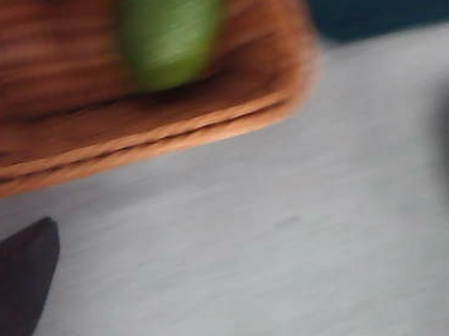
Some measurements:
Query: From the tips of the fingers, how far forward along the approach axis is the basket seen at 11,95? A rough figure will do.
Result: 0.17 meters.
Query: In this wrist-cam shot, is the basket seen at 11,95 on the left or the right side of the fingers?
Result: Left.
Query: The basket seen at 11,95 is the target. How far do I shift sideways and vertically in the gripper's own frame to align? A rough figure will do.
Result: Left by 0.14 meters / down by 0.03 meters.
